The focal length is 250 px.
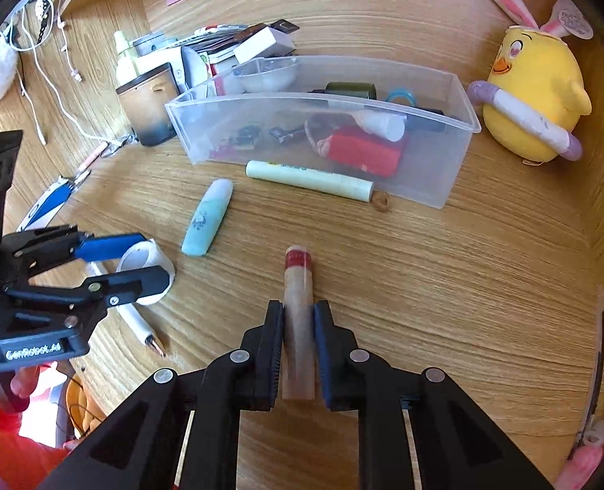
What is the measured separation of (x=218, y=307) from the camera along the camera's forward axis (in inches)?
5.54

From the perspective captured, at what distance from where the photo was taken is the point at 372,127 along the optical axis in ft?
0.459

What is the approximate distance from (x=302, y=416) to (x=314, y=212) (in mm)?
134

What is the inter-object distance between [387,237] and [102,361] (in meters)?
0.221

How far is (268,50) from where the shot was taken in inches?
11.33

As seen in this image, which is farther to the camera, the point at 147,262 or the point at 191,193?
the point at 191,193

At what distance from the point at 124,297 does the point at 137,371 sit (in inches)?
2.06

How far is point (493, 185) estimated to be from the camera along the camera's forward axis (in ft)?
0.581

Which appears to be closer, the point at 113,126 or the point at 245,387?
the point at 245,387

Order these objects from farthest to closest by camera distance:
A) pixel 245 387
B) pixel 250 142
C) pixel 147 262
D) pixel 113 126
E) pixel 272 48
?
pixel 113 126 > pixel 272 48 > pixel 250 142 > pixel 147 262 > pixel 245 387

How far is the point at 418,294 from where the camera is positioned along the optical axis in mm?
130

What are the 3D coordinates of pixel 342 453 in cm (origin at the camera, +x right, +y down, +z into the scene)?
(2.0, 9.7, 8.4)

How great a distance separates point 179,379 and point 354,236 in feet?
0.430

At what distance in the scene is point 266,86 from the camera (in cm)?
30.1

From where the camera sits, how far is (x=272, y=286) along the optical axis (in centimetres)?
14.6

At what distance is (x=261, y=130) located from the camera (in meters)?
0.180

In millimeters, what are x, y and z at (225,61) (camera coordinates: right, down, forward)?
(-120, -296, 302)
